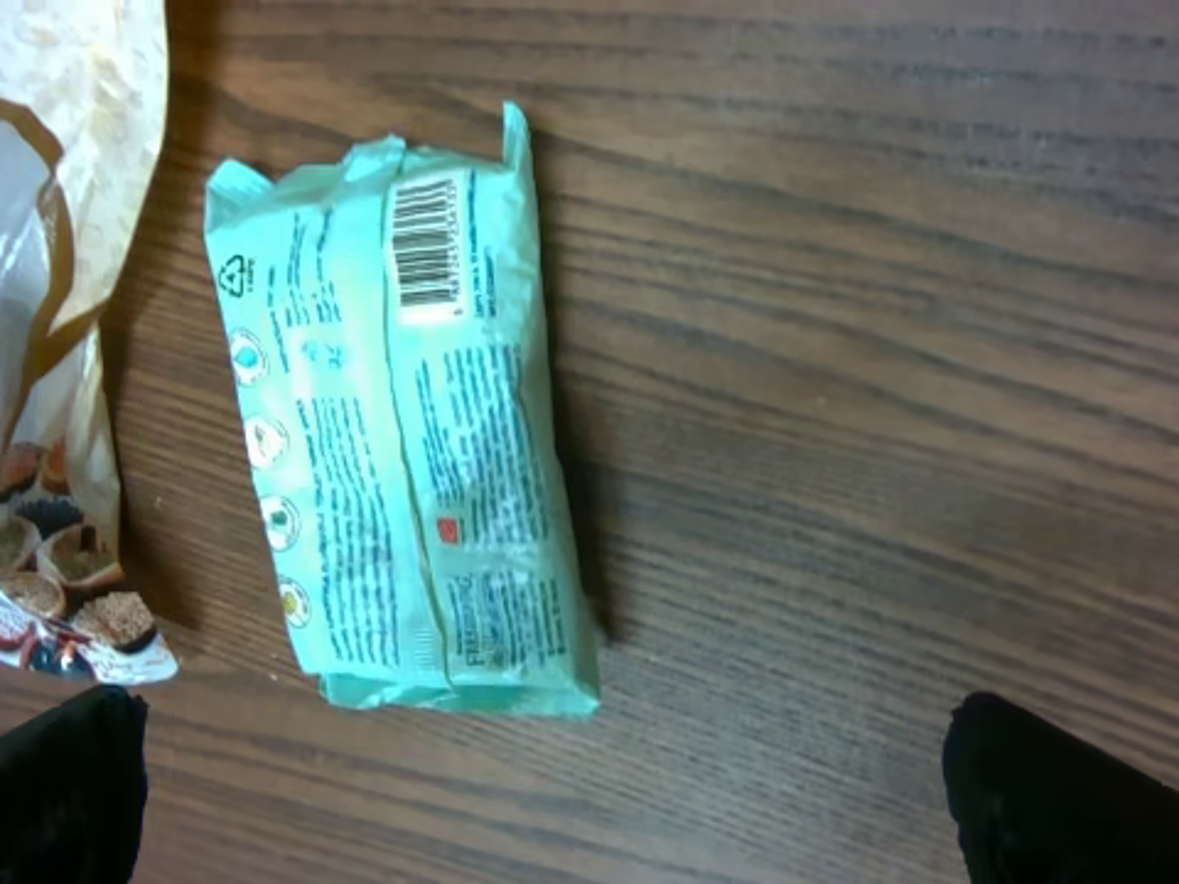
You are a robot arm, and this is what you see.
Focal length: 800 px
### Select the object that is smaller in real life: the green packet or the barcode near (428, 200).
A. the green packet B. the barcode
B

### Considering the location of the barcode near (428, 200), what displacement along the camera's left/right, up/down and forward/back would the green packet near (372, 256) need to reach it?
right: 1.2 cm; up: 1.0 cm; back: 0.3 cm

